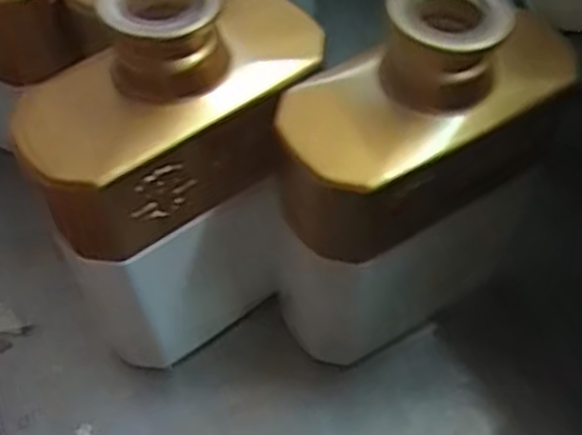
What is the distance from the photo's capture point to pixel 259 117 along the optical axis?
250 millimetres

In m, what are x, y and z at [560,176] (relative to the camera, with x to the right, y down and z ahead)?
(0.108, -0.016, 0.286)

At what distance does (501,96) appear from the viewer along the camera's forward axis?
236 mm

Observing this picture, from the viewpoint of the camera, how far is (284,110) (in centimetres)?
23.9

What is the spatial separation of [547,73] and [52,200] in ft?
0.555

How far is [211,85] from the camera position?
0.236 m

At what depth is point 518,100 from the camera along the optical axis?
0.240m

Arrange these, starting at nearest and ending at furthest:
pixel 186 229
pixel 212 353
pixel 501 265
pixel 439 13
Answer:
pixel 439 13 < pixel 186 229 < pixel 501 265 < pixel 212 353

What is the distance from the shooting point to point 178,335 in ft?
1.052

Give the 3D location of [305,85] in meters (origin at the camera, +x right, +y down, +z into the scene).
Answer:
(0.005, -0.045, 0.245)

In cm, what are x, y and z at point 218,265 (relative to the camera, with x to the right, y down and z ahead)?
(-3.0, 2.0, 29.9)

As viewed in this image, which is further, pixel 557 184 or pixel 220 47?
pixel 557 184

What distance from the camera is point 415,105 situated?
0.232 meters

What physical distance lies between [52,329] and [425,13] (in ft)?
0.748

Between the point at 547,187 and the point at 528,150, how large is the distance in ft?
0.104

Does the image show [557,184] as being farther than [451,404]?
No

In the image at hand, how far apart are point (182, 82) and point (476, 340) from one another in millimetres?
178

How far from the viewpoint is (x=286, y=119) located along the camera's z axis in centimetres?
23.8

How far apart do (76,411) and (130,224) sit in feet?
0.388

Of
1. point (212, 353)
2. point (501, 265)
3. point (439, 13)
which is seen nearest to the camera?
point (439, 13)

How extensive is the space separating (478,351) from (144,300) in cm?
14.8

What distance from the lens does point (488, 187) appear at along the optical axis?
26.9 centimetres
